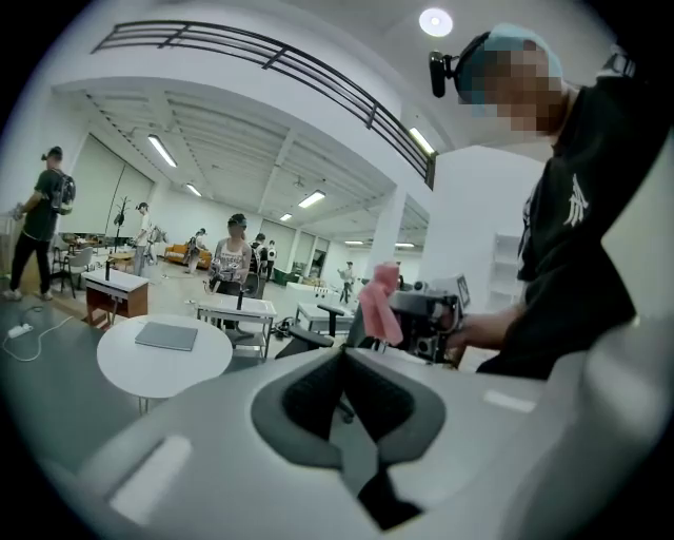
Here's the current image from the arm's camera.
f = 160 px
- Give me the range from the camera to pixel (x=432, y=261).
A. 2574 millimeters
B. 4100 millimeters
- A
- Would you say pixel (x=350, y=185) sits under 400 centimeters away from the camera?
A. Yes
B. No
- A
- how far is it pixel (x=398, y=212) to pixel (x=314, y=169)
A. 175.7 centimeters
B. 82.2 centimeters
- A
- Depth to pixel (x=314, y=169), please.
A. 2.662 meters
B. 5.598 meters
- A
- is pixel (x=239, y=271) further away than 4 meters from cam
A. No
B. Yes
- A
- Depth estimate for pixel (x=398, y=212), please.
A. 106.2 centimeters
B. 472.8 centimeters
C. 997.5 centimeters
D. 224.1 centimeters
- D
